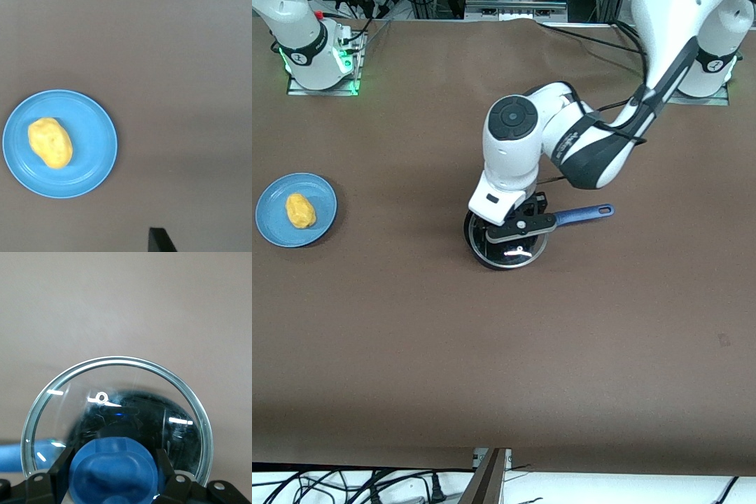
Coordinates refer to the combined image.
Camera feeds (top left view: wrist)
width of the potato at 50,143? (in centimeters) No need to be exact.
6 centimeters
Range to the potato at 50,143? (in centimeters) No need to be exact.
51 centimeters
